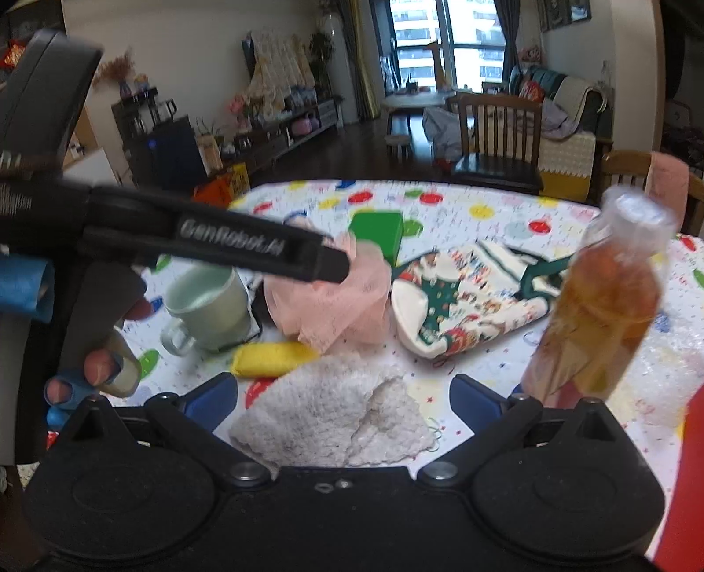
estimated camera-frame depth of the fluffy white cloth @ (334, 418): 22 cm
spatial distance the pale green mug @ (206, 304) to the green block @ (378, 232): 23 cm
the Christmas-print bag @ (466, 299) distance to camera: 32 cm
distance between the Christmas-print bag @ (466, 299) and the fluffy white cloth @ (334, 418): 18 cm
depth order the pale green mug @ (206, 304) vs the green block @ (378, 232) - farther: The green block
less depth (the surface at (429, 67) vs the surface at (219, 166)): The surface at (219, 166)
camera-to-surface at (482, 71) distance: 334 cm
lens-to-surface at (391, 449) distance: 22 cm
